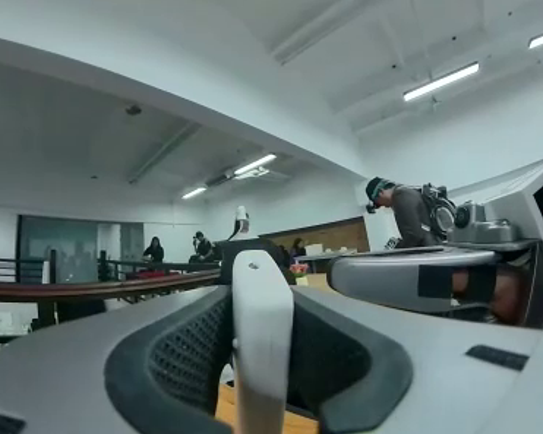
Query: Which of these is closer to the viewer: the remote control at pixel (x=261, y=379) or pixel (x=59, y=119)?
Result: the remote control at pixel (x=261, y=379)
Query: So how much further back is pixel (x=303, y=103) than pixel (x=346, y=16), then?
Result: 1.09 metres
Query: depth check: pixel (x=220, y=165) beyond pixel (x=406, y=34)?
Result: yes
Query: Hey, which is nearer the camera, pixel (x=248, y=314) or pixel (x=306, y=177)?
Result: pixel (x=248, y=314)
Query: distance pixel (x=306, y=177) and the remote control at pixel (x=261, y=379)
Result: 6.25 metres
